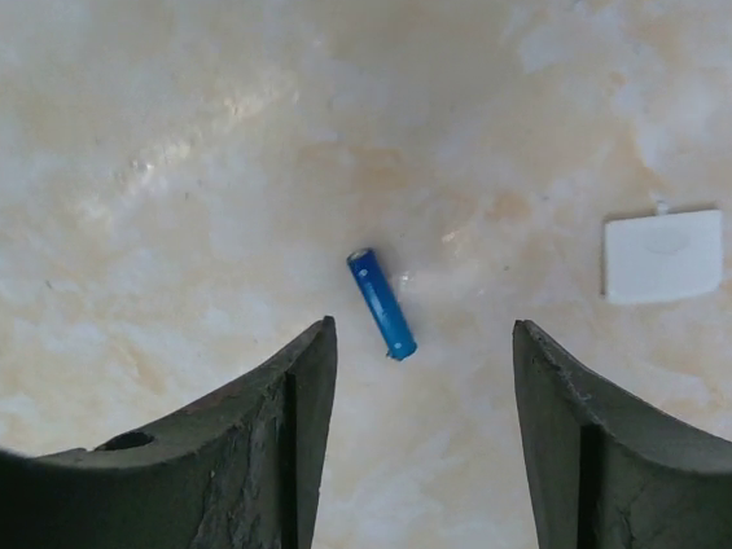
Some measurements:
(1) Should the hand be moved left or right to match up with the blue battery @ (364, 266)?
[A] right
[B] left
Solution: [B] left
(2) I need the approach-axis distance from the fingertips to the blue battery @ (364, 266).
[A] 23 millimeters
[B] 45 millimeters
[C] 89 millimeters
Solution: [B] 45 millimeters
